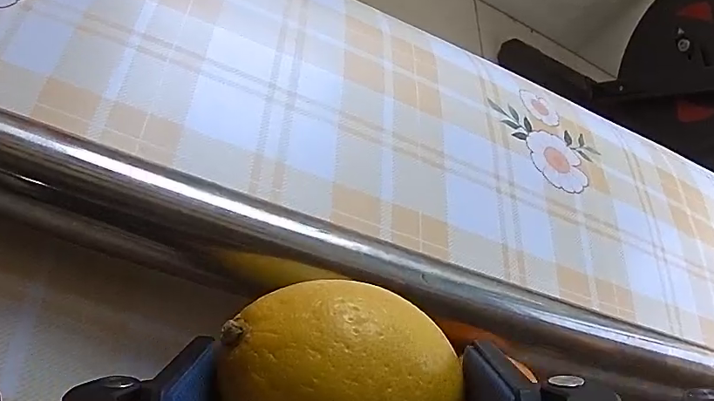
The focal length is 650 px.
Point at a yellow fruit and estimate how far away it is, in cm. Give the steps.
Pixel: (339, 385)
Edges: (220, 394), (462, 394)
Span in the image = 462 - 220 = 242 px
Real span: about 5.0 cm
Distance from the camera = focal length * real span / span in the image = 650 * 5.0 / 242 = 13.4 cm
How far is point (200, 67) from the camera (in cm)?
23.0
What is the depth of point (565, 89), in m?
1.289
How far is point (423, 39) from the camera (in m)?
0.318
